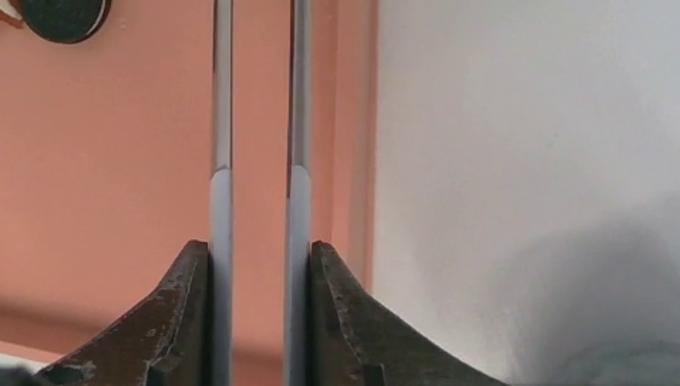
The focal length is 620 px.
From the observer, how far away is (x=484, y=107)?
0.883ft

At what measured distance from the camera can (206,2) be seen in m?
0.273

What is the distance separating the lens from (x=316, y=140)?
0.272 m

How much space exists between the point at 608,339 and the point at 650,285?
1.14 inches

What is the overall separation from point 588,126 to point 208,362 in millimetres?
204

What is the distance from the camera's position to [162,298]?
0.102 m

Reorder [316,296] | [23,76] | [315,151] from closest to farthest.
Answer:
[316,296]
[315,151]
[23,76]

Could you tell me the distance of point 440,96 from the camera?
0.892 ft

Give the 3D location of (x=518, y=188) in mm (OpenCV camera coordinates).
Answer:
(75, -2, 273)

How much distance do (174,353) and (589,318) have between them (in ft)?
0.774

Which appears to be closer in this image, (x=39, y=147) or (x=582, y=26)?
(x=582, y=26)

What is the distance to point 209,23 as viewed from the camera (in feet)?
0.900

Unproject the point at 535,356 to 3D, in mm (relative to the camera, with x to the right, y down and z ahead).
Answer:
(85, 72, 284)

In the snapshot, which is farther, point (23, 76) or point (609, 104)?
point (23, 76)

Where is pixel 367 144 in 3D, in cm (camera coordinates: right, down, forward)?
(1.1, -2.1, 27.4)

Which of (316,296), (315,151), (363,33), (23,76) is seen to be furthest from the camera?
(23,76)

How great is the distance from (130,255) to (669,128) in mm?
247

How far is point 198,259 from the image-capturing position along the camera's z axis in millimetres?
124

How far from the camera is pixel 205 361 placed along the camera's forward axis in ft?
0.345

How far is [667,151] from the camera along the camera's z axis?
259 mm

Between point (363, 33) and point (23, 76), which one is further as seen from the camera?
point (23, 76)

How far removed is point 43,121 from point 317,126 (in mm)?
146

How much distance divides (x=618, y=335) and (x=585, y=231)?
0.154 ft
